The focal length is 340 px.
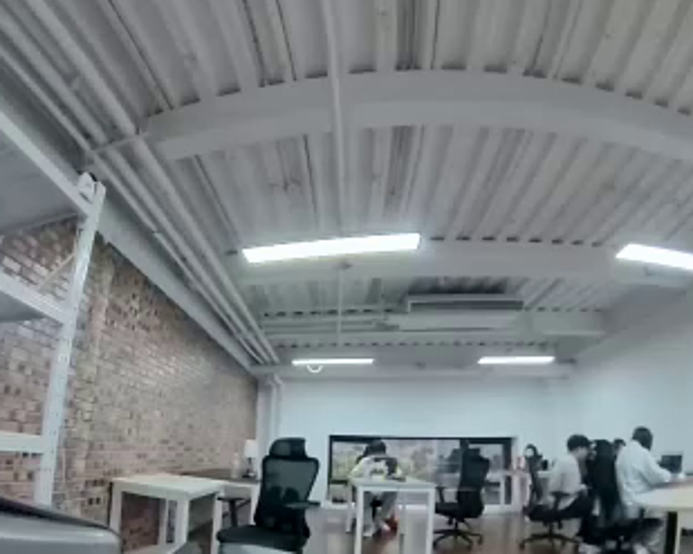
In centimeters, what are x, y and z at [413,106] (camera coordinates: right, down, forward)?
(35.9, -83.5, 175.5)

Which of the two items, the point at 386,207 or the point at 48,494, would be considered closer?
the point at 48,494

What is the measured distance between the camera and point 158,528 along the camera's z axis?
1756 millimetres

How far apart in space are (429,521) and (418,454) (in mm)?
1632

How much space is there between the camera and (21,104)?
1159 mm

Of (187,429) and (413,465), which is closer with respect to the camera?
(187,429)

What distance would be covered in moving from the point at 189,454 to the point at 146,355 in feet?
3.87

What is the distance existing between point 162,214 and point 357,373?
3373 mm

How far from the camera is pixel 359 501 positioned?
2631 millimetres

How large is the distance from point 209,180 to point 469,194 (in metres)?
1.86

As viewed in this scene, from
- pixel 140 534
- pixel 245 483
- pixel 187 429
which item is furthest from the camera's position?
pixel 187 429

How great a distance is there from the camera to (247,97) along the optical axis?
68.33 inches

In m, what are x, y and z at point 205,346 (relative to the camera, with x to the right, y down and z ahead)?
(-1.428, 0.684, 3.228)

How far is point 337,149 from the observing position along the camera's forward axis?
1.79 meters

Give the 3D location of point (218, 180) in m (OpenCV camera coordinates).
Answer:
(-0.844, -0.709, 2.306)

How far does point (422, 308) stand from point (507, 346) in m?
1.80

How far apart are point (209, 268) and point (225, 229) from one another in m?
0.35

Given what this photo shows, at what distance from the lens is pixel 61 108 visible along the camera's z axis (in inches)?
48.06

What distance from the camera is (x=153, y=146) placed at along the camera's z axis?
1.66m

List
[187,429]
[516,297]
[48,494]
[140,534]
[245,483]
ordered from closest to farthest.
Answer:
[48,494] < [140,534] < [245,483] < [187,429] < [516,297]

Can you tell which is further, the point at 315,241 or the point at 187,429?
the point at 187,429

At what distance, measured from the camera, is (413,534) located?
3178 millimetres

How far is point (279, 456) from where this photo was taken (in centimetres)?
212.1
